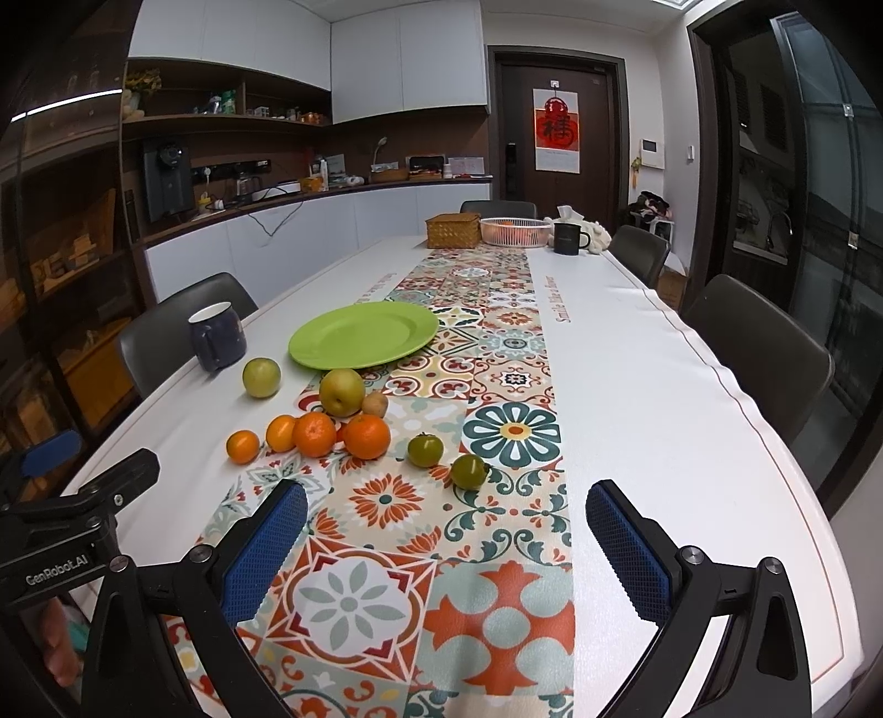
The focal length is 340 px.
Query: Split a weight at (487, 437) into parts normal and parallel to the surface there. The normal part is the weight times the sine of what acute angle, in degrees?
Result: Approx. 90 deg.
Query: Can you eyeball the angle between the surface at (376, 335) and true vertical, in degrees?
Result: Approx. 89 deg.
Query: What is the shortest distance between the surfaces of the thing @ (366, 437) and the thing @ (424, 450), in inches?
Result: Approx. 0.8 inches.
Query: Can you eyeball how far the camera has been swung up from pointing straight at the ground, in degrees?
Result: Approx. 61 deg.
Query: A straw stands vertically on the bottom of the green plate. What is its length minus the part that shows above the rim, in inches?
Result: Approx. 0.6 inches.
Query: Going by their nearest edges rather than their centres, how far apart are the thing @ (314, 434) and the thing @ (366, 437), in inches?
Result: Approx. 0.4 inches.
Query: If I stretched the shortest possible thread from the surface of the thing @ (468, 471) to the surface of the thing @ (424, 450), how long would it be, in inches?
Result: Approx. 0.7 inches.
